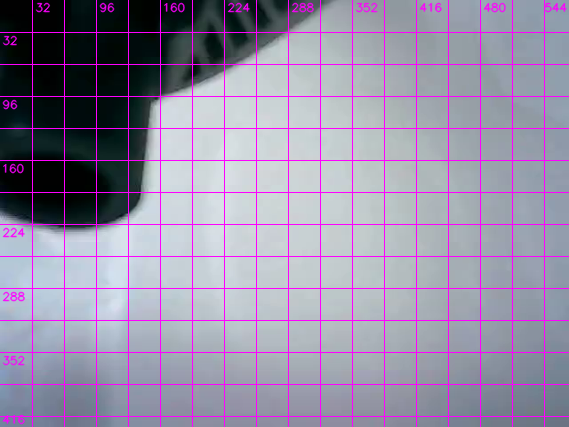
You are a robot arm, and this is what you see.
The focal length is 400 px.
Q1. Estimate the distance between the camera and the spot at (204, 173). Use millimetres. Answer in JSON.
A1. {"estimate_mm": 184}

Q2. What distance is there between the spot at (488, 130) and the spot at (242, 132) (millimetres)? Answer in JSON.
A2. {"estimate_mm": 102}

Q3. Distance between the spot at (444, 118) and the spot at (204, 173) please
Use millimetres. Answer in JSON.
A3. {"estimate_mm": 106}

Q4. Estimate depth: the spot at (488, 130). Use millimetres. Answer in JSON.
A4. {"estimate_mm": 166}

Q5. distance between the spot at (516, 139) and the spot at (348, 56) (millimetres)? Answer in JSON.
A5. {"estimate_mm": 79}

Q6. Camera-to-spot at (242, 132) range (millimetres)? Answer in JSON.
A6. {"estimate_mm": 173}

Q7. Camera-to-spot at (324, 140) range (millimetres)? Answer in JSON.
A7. {"estimate_mm": 172}

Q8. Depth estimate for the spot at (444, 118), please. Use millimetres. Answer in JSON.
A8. {"estimate_mm": 165}

